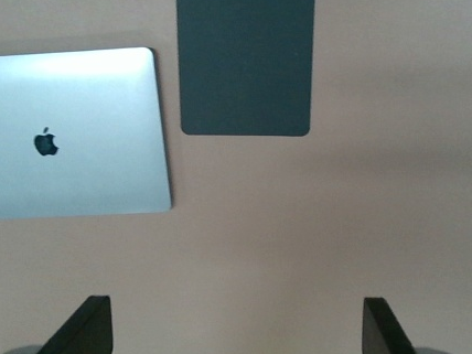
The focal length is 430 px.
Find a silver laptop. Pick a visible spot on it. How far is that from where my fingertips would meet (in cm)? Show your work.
Where the fingertips would meet: pixel (236, 319), depth ≈ 16.4 cm
Silver laptop: pixel (35, 136), depth ≈ 54.0 cm
Ahead = object depth − fingertip depth = 54.0 − 16.4 = 37.6 cm
Right of the fingertips ≈ -27.9 cm
Down from the fingertips ≈ -9.0 cm
Distance = √(ahead² + right² + down²) = √(37.6² + (-27.9)² + (-9.0)²) = 47.7 cm
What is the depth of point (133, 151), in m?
0.54
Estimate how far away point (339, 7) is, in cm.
50.5
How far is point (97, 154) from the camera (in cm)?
54.6
